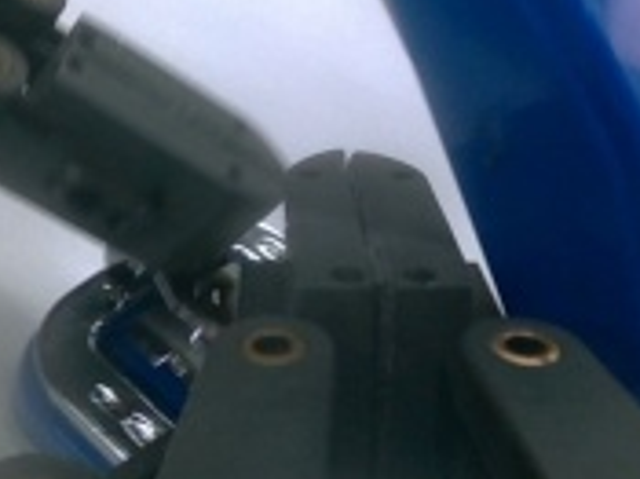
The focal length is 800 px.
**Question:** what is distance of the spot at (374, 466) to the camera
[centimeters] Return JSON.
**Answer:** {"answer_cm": 8}

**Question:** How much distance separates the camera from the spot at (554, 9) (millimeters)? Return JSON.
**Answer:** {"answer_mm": 68}

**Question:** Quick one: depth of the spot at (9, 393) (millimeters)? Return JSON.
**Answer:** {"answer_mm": 143}

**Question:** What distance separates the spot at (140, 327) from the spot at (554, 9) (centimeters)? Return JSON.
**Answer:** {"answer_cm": 9}

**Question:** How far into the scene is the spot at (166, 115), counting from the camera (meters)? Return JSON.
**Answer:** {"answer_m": 0.11}

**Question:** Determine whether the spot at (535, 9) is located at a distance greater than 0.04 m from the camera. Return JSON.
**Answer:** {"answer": true}

